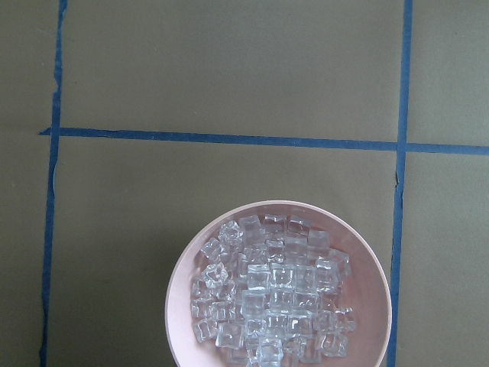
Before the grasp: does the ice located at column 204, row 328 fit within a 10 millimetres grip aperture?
Nope.
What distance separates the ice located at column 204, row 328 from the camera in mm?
Around 359 millimetres.
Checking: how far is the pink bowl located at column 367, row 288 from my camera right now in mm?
Roughly 340 millimetres.
